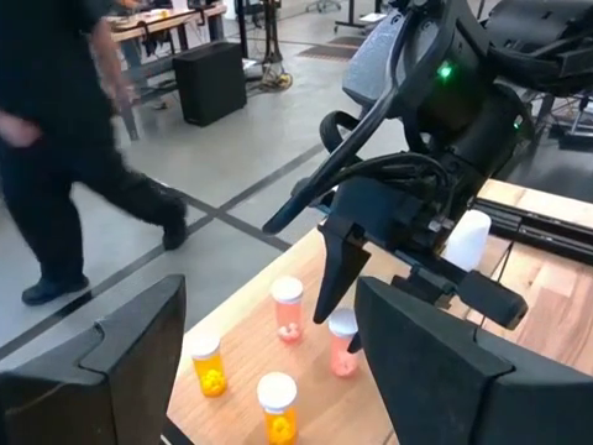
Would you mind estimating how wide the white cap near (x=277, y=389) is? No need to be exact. That'd be about 3cm.
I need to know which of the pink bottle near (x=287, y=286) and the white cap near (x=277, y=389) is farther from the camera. The pink bottle is further away.
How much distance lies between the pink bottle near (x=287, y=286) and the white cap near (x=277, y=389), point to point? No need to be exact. Just about 10cm.
